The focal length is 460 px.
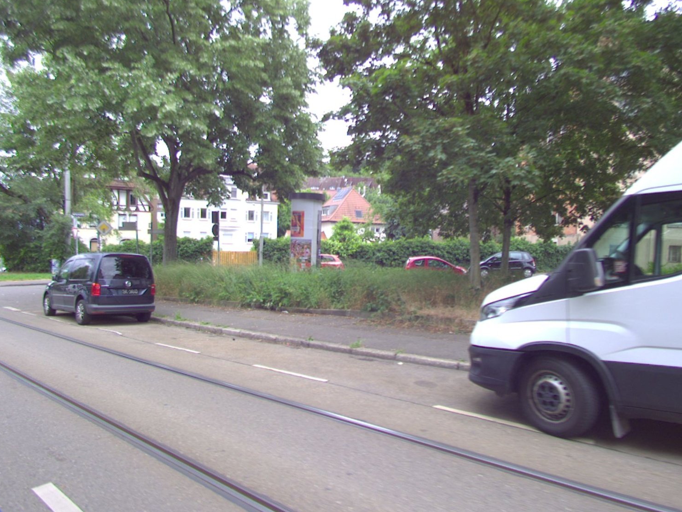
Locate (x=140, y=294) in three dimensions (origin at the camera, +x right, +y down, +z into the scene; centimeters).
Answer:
(-514, 96, 1165)

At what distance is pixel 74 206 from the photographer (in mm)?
41635

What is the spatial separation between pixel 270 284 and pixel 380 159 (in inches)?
203

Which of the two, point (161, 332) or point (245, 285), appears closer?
point (161, 332)

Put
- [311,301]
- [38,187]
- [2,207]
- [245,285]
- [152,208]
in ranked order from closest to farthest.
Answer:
1. [311,301]
2. [245,285]
3. [2,207]
4. [38,187]
5. [152,208]

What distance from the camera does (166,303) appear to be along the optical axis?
52.3 ft

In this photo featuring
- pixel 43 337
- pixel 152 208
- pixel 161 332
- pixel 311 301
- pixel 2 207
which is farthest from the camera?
pixel 152 208

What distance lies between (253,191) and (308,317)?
45.7ft

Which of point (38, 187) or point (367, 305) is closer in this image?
point (367, 305)

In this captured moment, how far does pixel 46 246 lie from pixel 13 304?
19.8m

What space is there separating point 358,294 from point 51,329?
283 inches

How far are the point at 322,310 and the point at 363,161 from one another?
12.3 ft

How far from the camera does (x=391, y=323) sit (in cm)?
985

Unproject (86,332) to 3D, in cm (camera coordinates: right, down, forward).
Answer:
(-558, 162, 993)

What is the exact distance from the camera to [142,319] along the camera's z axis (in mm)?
12267

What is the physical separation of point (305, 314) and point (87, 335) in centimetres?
493

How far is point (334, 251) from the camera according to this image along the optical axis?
32446 mm

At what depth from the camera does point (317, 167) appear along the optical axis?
692 inches

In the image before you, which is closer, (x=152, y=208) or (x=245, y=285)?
(x=245, y=285)

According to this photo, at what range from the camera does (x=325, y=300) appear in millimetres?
11637

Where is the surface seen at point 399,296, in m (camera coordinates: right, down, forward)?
(1.31, 0.87, 10.31)

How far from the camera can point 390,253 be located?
31.9 metres

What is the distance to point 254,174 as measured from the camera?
73.6 feet
